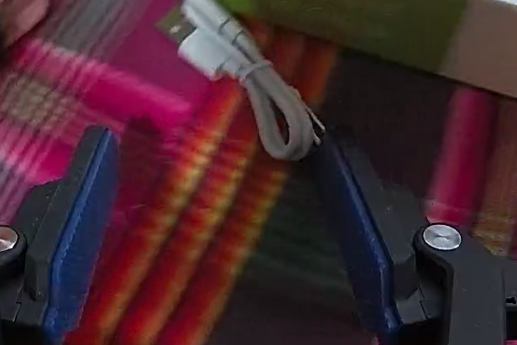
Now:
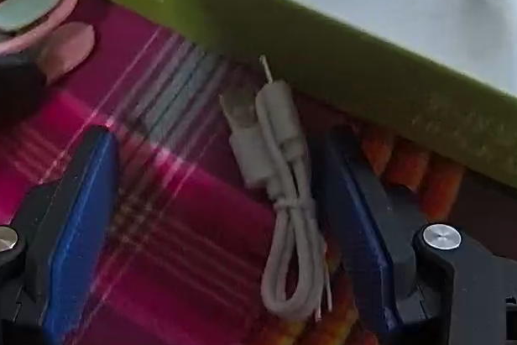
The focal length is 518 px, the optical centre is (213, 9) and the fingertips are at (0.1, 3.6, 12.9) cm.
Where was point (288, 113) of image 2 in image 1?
[212, 5]
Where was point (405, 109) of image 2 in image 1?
[290, 2]
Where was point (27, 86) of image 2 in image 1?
out of view
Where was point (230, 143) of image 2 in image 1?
[179, 54]
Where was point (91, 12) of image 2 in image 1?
out of view
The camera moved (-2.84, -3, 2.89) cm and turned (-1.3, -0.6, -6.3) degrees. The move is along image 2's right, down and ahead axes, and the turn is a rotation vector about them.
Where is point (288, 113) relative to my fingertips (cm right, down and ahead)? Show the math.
Same point in image 1: (212, 5)
Lens distortion: small
Corrected for the turn = (212, 5) rotated by (1.3, 0.6, 6.3) degrees = (219, -7)
Parallax in y = -7 - 113 = -120 px
Pixels from centre = -7 - 9 = -16 px
Depth = (focal length * move down - pixels from centre * move ahead) / parallax = (518 * (-3) - (-16) * 2.89) / (-120) = (-1554 - (-46.24)) / (-120) = -1507.76 / (-120) = 12.6 cm
Right of the camera = (x - centre x) * depth / focal length = (288 - 213) * 12.6 / 518 = 1.8 cm
Down from the camera = (y - centre y) * depth / focal length = (113 - 9) * 12.6 / 518 = 2.5 cm
Offset = (right, down, depth) - fingertips = (1.8, 2.5, 12.6) - (0.1, 3.6, 12.9) = (1.7, -1.1, -0.3) cm
If I closed now, would that point be between the fingertips? maybe
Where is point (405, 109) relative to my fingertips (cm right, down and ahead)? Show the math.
Same point in image 1: (290, 2)
Lens distortion: too large to triangulate
Depth ≈ 11.3 cm
Right of the camera ≈ 4.5 cm
Down from the camera ≈ 2.3 cm
Offset = (right, down, depth) - fingertips = (4.5, 2.3, 11.3) - (0.1, 3.6, 12.9) = (4.4, -1.3, -1.6) cm
If I closed now, would that point be between the fingertips? maybe
